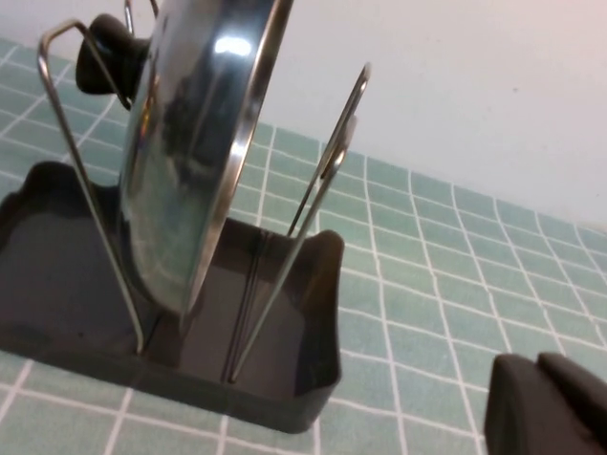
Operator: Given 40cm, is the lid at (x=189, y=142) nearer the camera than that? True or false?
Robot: True
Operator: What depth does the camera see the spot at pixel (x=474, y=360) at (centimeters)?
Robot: About 42.6cm
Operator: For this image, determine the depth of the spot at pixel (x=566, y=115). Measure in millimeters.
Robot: About 622mm
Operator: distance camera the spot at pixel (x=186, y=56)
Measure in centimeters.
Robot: About 18.7cm
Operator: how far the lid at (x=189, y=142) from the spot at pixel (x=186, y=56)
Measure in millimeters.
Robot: About 27mm
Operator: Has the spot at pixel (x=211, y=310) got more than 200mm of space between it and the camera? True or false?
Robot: True
